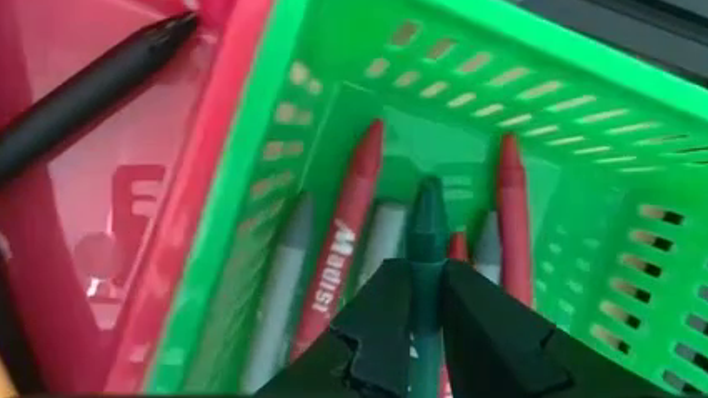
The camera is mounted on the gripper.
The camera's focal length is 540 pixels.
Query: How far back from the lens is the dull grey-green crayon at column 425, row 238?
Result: 10.3cm
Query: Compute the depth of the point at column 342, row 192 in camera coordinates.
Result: 13.7cm
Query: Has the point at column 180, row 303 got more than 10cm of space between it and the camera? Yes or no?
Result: no
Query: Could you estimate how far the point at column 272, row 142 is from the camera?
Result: 9.3cm
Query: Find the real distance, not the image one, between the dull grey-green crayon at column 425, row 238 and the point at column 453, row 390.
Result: 2.8cm
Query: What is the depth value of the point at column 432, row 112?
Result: 13.9cm
